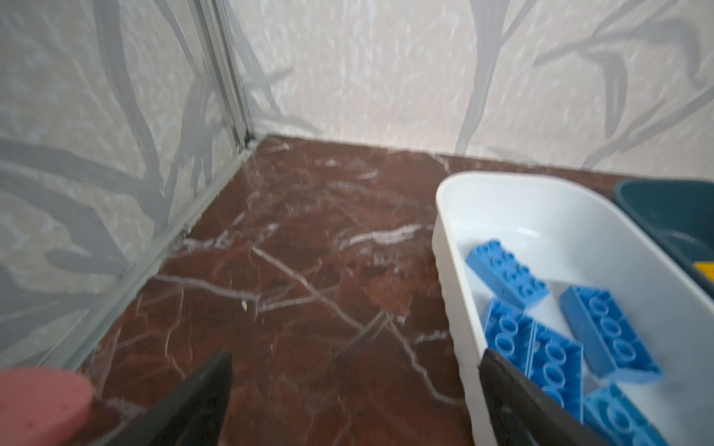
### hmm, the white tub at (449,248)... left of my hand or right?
Right.

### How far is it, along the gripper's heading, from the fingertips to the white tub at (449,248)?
Approx. 3.9 in.

